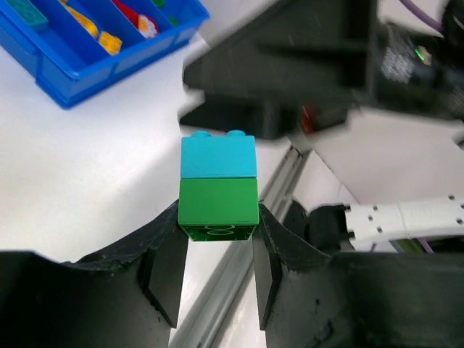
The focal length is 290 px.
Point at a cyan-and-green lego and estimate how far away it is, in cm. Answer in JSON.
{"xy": [218, 195], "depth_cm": 11.6}
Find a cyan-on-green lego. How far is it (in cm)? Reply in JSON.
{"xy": [31, 12], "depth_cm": 40.7}
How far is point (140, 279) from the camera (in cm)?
6.9
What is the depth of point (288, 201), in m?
0.640
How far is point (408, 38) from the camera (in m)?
0.172
